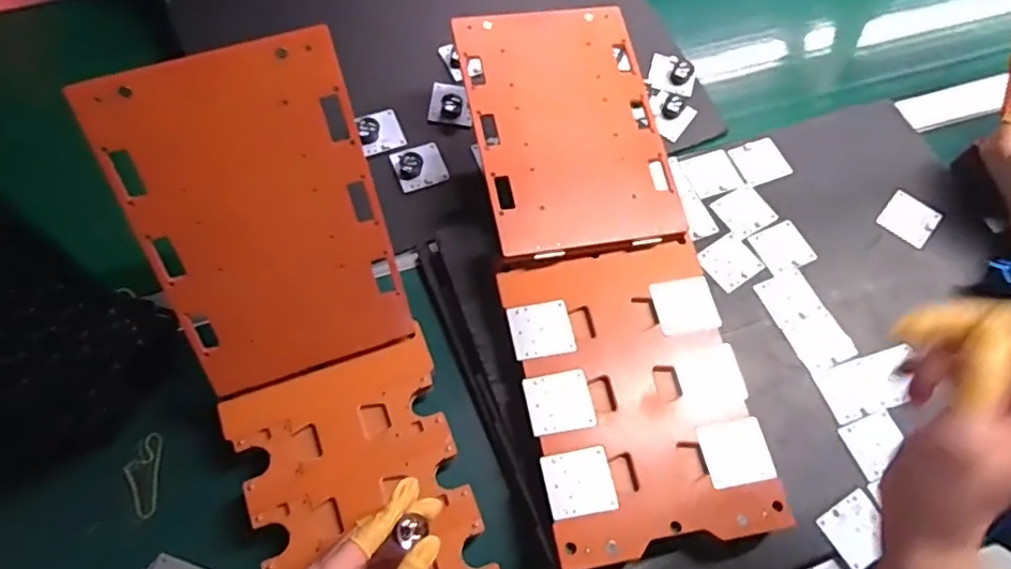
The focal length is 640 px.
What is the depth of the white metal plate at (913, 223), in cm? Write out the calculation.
Edge pixels: (886, 204), (932, 234)
True size ≈ 5.2 cm
Size in the image = √((932 - 886)² + (234 - 204)²) = 55 px
Depth = focal length × true size / size in the image = 640 × 5.2 / 55 = 60.5 cm
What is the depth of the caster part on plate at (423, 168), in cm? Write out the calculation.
Edge pixels: (395, 175), (443, 158)
True size ≈ 5.0 cm
Size in the image = √((443 - 395)² + (175 - 158)²) = 51 px
Depth = focal length × true size / size in the image = 640 × 5.0 / 51 = 62.7 cm
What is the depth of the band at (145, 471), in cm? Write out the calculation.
Edge pixels: (150, 433), (142, 520)
True size ≈ 7.2 cm
Size in the image = √((150 - 142)² + (520 - 433)²) = 87 px
Depth = focal length × true size / size in the image = 640 × 7.2 / 87 = 53.0 cm
